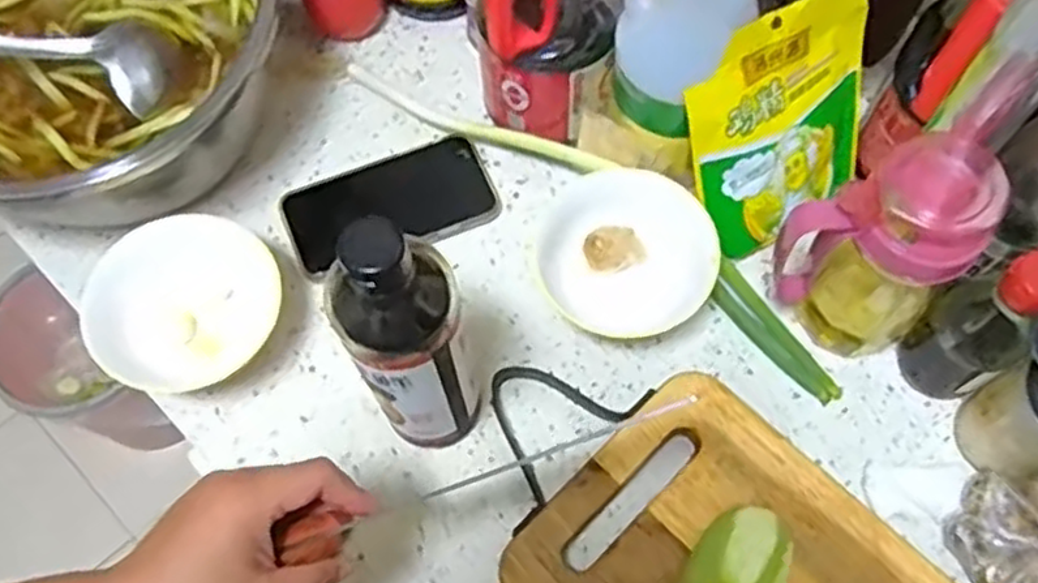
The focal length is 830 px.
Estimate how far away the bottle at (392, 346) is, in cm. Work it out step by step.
Opposite edges: (347, 225), (469, 432)
Real size ≈ 13.1 cm
Size in the image = √((469 − 347)² + (432 − 225)²) = 240 px
Depth = focal length × real size / size in the image = 830 × 13.1 / 240 = 45.3 cm
